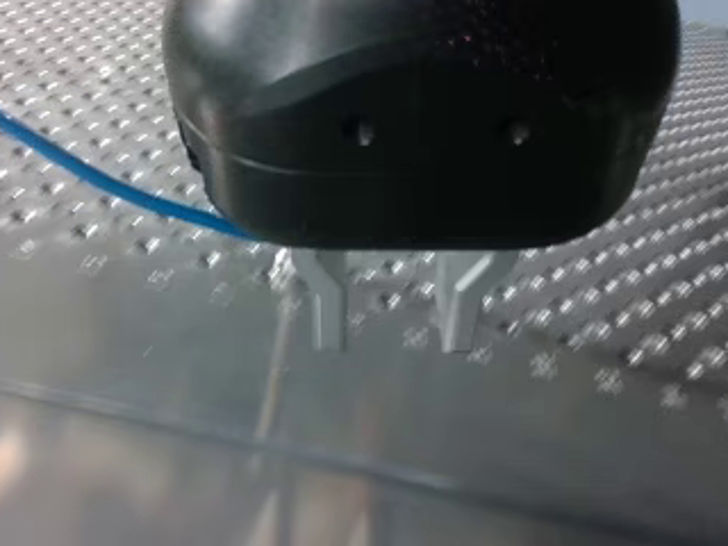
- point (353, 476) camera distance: 16.2 cm
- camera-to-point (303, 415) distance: 17.4 cm
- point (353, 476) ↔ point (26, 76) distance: 24.5 cm
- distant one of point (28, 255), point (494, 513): point (28, 255)
